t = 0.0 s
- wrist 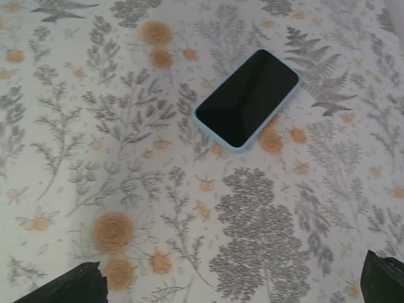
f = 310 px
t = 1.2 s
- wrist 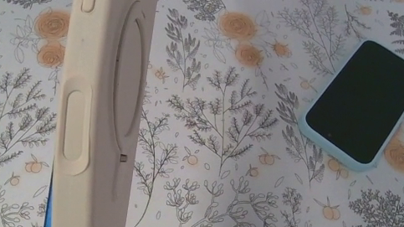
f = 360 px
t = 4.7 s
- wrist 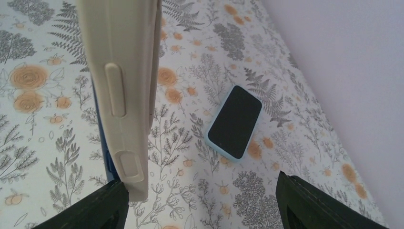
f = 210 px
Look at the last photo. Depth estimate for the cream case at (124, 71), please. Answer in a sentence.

I'd say 0.054 meters.

